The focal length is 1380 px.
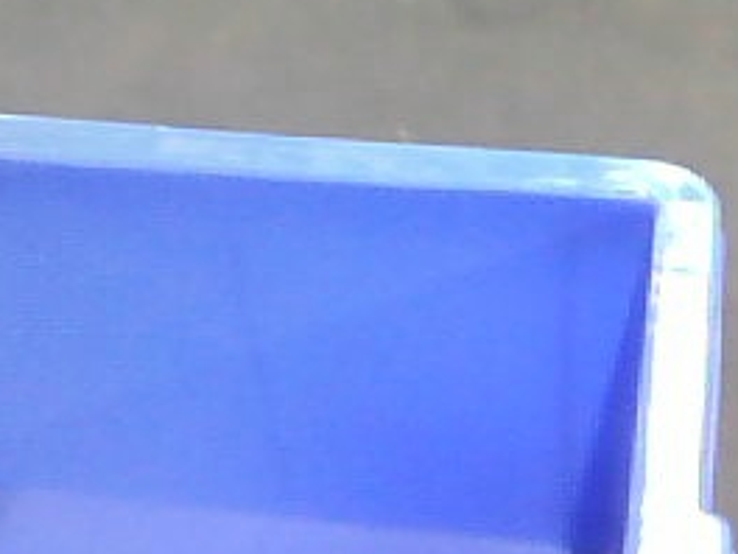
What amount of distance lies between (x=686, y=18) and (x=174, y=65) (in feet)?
0.89

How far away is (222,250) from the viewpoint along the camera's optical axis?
0.43 m

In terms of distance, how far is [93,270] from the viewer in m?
0.45

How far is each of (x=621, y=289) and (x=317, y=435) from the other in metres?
0.13

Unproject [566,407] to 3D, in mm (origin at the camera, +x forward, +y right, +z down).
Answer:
(446, 64, 42)

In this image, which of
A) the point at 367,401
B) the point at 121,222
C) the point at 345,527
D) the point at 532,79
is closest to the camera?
the point at 121,222

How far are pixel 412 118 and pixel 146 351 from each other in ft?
0.85

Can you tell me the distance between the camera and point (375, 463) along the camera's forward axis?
48.7 centimetres

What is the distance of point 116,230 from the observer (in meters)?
0.43

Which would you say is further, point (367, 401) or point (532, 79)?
point (532, 79)

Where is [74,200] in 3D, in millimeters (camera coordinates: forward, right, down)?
(424, -88, -23)

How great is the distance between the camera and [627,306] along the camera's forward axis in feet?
1.34

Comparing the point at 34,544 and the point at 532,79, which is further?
the point at 532,79

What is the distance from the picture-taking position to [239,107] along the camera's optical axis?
70.4 cm

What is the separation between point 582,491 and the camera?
475 mm

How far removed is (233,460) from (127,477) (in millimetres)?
46

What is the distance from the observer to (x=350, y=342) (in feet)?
1.46

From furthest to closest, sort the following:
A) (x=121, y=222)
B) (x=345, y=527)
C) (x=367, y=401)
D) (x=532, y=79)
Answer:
1. (x=532, y=79)
2. (x=345, y=527)
3. (x=367, y=401)
4. (x=121, y=222)

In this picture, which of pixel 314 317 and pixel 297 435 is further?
pixel 297 435

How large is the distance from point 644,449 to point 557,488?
0.513ft

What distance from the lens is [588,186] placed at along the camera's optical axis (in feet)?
1.28

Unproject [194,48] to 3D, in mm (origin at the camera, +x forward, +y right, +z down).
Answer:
(745, -92, -121)

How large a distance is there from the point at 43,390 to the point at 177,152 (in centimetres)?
12.6
